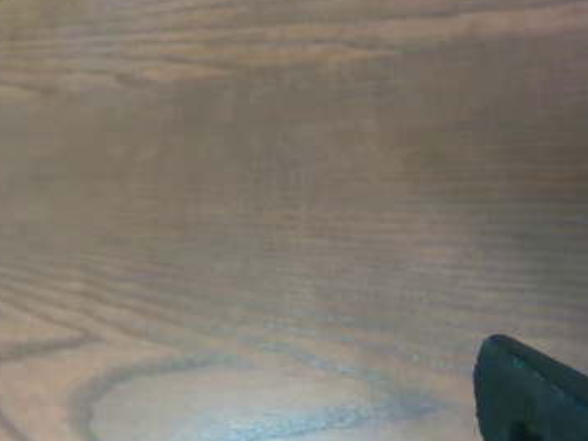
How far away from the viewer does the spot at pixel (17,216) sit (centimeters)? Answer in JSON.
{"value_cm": 37.4}
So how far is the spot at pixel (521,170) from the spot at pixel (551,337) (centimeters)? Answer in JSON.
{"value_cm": 7.4}
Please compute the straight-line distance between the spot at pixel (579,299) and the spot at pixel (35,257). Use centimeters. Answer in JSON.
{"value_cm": 31.9}
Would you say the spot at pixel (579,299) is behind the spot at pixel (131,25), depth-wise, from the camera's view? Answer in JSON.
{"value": false}
